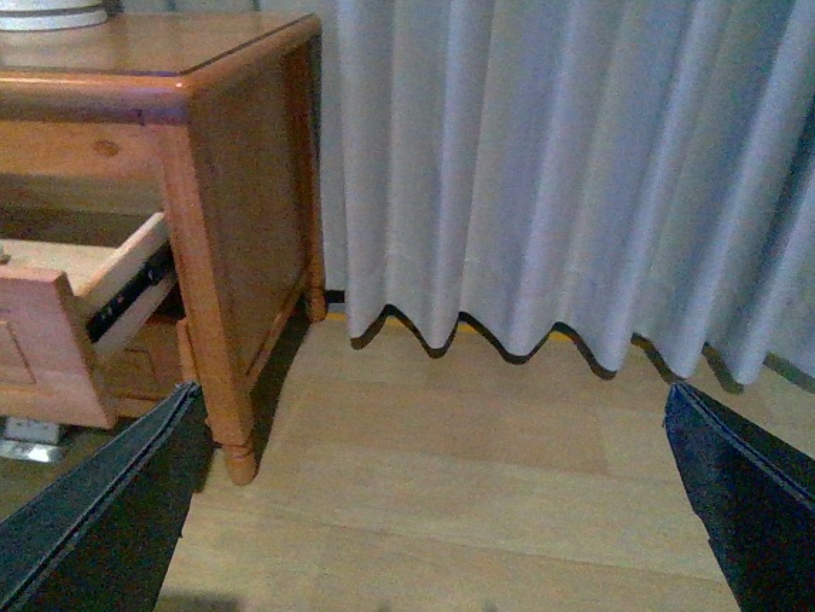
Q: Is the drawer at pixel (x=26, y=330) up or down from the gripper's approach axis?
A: It's down in the gripper's frame.
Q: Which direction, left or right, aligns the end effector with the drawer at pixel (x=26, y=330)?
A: Confirmed: left.
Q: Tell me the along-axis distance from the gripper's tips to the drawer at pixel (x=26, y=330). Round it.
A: Approximately 25 cm.
